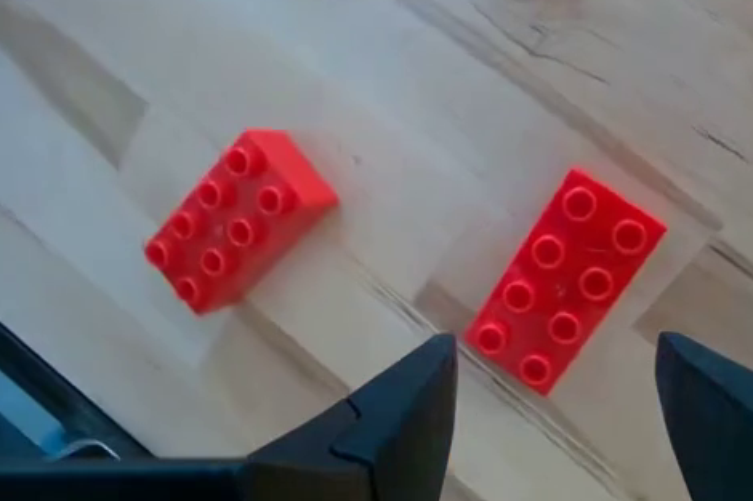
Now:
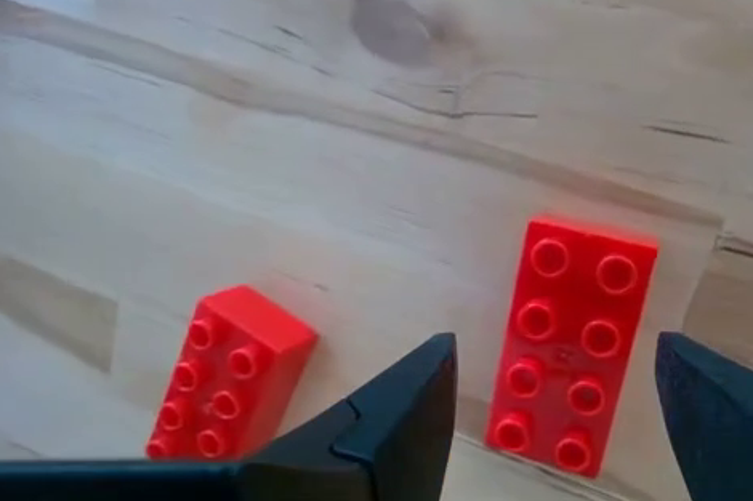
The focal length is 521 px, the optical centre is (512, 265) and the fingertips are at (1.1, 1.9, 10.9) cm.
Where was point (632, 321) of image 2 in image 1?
[626, 279]
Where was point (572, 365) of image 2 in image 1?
[564, 298]
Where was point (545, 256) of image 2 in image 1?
[575, 202]
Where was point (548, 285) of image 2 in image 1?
[569, 226]
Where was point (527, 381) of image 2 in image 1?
[521, 299]
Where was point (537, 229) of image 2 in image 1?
[576, 177]
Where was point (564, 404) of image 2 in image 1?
[545, 327]
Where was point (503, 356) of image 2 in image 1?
[508, 271]
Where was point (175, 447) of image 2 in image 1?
[177, 254]
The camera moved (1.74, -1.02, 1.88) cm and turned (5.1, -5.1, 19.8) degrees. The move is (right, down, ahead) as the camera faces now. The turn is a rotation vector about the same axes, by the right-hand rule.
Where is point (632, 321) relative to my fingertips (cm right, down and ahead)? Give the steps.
In image 1: (626, 279)
Lens distortion: small
Without the rotation = (626, 279) rotated by (-5.1, 5.1, -19.8) degrees = (681, 277)
Shift in x = 681 - 632 = 49 px
Pixels from centre = 681 - 512 = 169 px
Depth = (focal length × move right - pixels from centre × move ahead) / shift = (521 × 1.74 - 169 × 1.88) / 49 = (906.54 - 317.72) / 49 = 588.82 / 49 = 12.0 cm
Right of the camera = (x - centre x) × depth / focal length = (632 - 512) × 12.0 / 521 = 2.8 cm
Down from the camera = (y - centre y) × depth / focal length = (321 - 265) × 12.0 / 521 = 1.3 cm
From the fingertips = (right, down, depth) - fingertips = (2.8, 1.3, 12.0) - (1.1, 1.9, 10.9) = (1.7, -0.6, 1.1) cm
Between the fingers? maybe
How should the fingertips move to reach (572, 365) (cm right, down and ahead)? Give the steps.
In image 1: (564, 298)
Lens distortion: small
Without the rotation = (564, 298) rotated by (-5.1, 5.1, -19.8) degrees = (627, 317)
Shift in x = 627 - 572 = 55 px
Pixels from centre = 627 - 512 = 115 px
Depth = (focal length × move right - pixels from centre × move ahead) / shift = (521 × 1.74 - 115 × 1.88) / 55 = (906.54 - 216.2) / 55 = 690.34 / 55 = 12.6 cm
Right of the camera = (x - centre x) × depth / focal length = (572 - 512) × 12.6 / 521 = 1.5 cm
Down from the camera = (y - centre y) × depth / focal length = (365 - 265) × 12.6 / 521 = 2.4 cm
From the fingertips = (right, down, depth) - fingertips = (1.5, 2.4, 12.6) - (1.1, 1.9, 10.9) = (0.4, 0.5, 1.7) cm
Between the fingers? maybe
